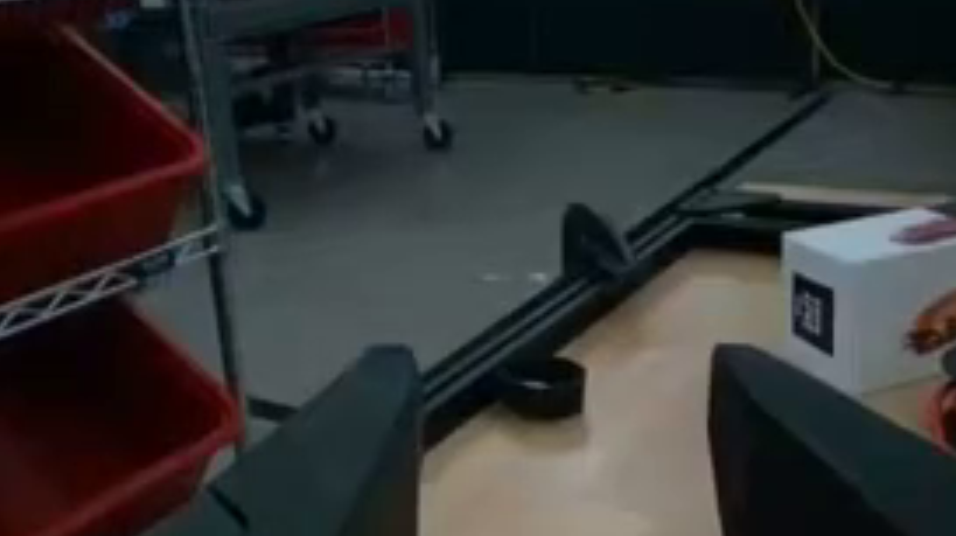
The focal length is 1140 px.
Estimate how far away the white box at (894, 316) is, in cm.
58.4
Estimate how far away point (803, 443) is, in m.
0.085
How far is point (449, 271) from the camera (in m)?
2.904
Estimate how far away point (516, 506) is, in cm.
48.9
